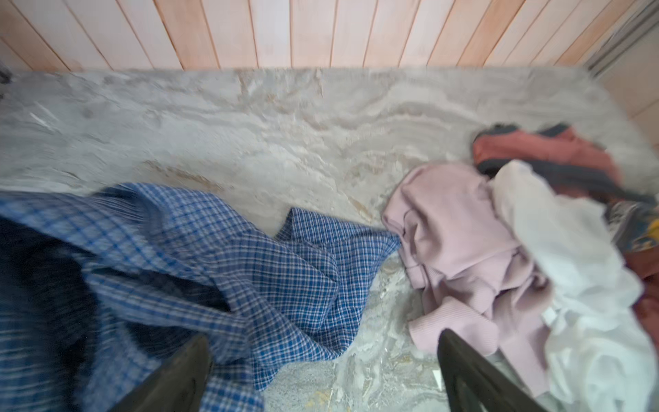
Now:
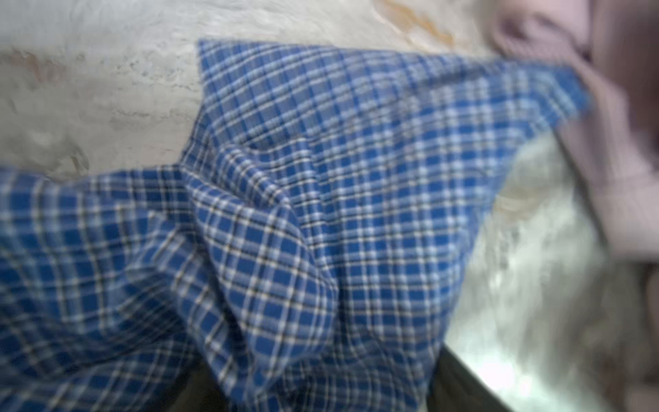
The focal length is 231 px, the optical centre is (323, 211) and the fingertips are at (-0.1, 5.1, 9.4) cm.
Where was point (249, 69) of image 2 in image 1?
[310, 220]
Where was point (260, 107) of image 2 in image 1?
[312, 231]
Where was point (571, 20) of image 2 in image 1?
[399, 221]
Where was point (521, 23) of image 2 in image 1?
[388, 219]
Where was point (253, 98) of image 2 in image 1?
[310, 228]
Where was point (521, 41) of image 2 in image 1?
[388, 223]
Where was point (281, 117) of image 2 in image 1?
[317, 235]
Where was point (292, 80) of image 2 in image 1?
[323, 226]
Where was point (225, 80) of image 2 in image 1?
[301, 221]
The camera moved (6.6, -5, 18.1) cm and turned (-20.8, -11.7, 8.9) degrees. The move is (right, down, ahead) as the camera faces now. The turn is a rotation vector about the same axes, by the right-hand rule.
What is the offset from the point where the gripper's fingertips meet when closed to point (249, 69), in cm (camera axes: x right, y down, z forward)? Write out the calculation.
Same point in image 1: (310, 220)
Lens distortion: small
With the camera's turn undone = (310, 220) rotated by (20.8, 11.7, -8.9) degrees = (353, 131)
Shift in x = 353 - 249 = 104 px
Pixels from centre = 353 - 323 = 30 px
Depth = (focal length * move right - pixels from centre * move ahead) / shift = (231 * 6.6 - 30 * 18.1) / 104 = (1524.6 - 543) / 104 = 981.6 / 104 = 9.4 cm
Right of the camera ≈ -3.0 cm
Down from the camera ≈ -5.4 cm
From the fingertips = (right, down, depth) - fingertips = (-3.0, -5.4, 9.4) - (-0.1, 5.1, 9.4) = (-2.9, -10.5, 0.0) cm
Would closing now pinch that exact spot? no
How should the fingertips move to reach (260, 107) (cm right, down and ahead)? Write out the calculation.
Same point in image 1: (312, 231)
Lens distortion: small
With the camera's turn undone = (312, 231) rotated by (20.8, 11.7, -8.9) degrees = (357, 143)
Shift in x = 357 - 260 = 97 px
Pixels from centre = 357 - 323 = 34 px
Depth = (focal length * move right - pixels from centre * move ahead) / shift = (231 * 6.6 - 34 * 18.1) / 97 = (1524.6 - 615.4) / 97 = 909.2 / 97 = 9.4 cm
Right of the camera ≈ -2.5 cm
Down from the camera ≈ -3.9 cm
From the fingertips = (right, down, depth) - fingertips = (-2.5, -3.9, 9.4) - (-0.1, 5.1, 9.4) = (-2.4, -9.0, 0.0) cm
Would closing now pinch that exact spot? no
